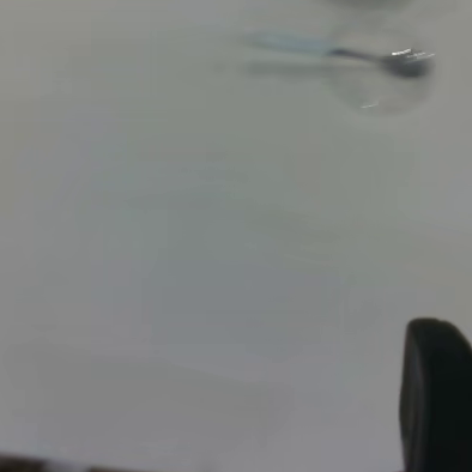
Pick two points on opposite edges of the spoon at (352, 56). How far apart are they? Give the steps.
Actual size ~ 14.4 cm
Edges: (254, 45), (432, 66)
Size in the image = sqrt((432 - 254)**2 + (66 - 45)**2) = 179 px
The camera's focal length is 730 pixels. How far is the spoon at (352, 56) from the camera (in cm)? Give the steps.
Depth = focal length * actual size / size in the image = 730 * 14.4 / 179 = 58.7 cm
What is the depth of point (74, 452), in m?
0.461
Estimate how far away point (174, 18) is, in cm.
58.7
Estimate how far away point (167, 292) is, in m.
0.503
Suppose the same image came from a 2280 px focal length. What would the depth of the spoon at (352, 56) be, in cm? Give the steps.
Depth = focal length * actual size / size in the image = 2280 * 14.4 / 179 = 183.4 cm
